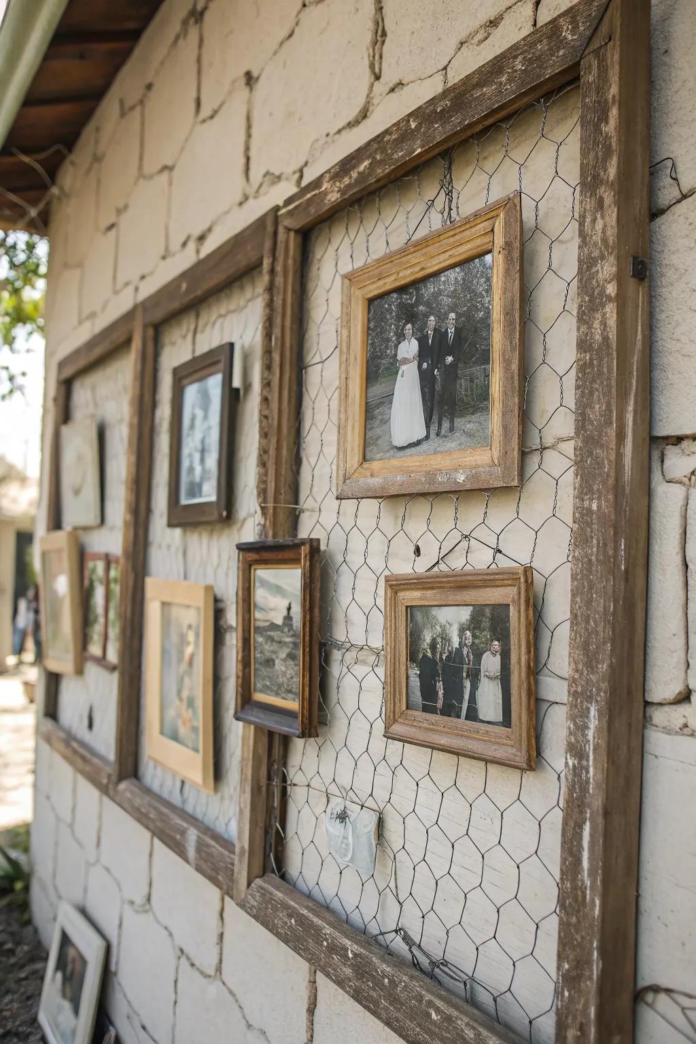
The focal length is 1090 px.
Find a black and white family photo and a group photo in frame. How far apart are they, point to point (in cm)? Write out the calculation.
Black and white family photo: pixel (430, 364), depth ≈ 118.1 cm
Group photo in frame: pixel (434, 361), depth ≈ 117.7 cm
Offset across the image ≈ 0.5 cm
Depth offset = 118.1 - 117.7 = 0.4 cm
Distance = sqrt(offset across the image^2 + depth offset^2) = sqrt(0.5^2 + 0.4^2) = 0.6 cm
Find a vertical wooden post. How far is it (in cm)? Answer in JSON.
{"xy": [134, 545], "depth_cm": 193.7}
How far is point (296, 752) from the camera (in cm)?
141.4
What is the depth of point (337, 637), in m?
1.33
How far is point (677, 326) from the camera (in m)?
0.99
